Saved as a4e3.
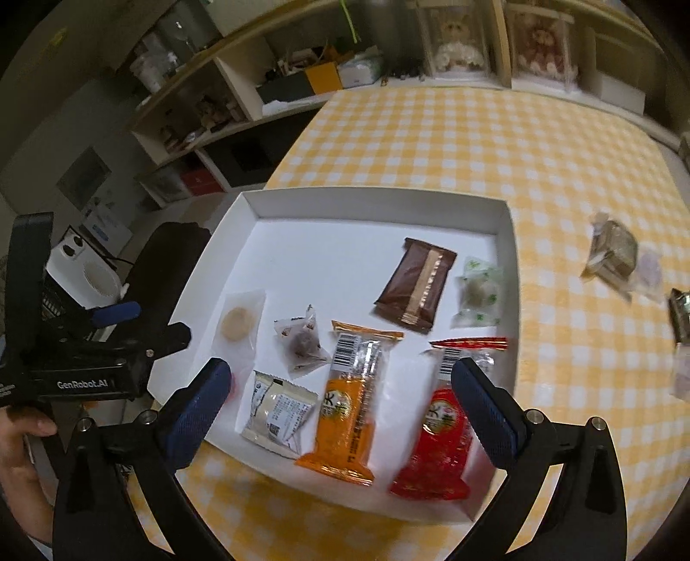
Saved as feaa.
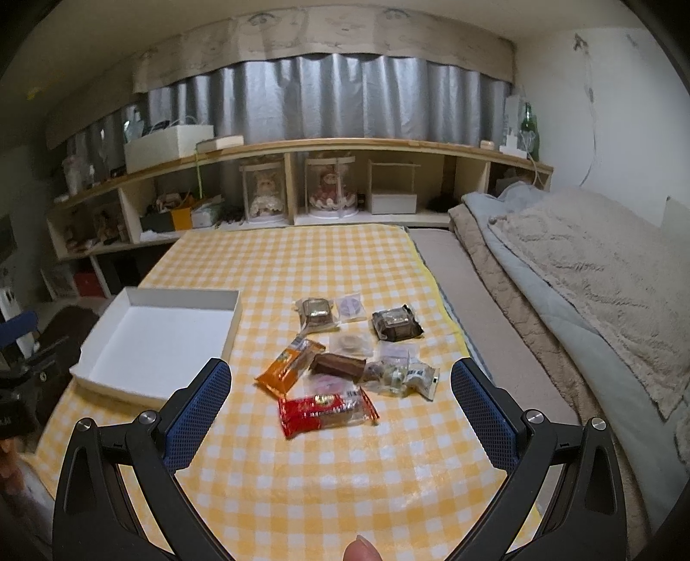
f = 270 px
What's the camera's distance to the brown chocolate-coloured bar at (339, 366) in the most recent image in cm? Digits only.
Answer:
41.1
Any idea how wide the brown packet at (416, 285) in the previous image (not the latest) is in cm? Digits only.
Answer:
4.9
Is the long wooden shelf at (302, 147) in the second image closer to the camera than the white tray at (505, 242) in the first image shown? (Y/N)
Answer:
N
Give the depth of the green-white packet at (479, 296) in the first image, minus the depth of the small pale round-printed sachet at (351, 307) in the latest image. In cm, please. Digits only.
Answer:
-34.8
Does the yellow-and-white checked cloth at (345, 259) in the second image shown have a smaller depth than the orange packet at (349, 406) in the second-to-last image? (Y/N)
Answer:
N
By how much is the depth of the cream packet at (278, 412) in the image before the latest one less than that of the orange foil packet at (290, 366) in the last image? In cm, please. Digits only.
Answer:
20.6
